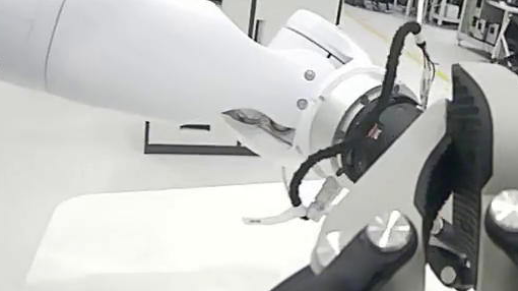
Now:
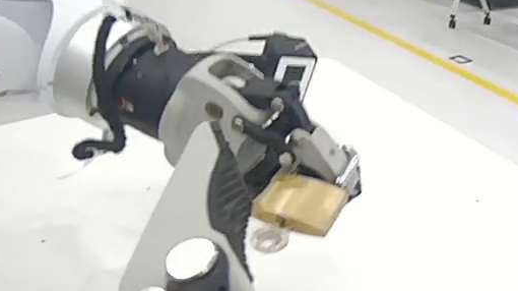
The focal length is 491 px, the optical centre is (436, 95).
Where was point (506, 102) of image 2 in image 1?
out of view
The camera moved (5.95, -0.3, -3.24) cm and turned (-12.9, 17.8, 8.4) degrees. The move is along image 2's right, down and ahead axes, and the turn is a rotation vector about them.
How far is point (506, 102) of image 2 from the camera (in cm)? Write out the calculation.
In image 1: out of view, so can't triangulate
Depth ≈ 233.5 cm
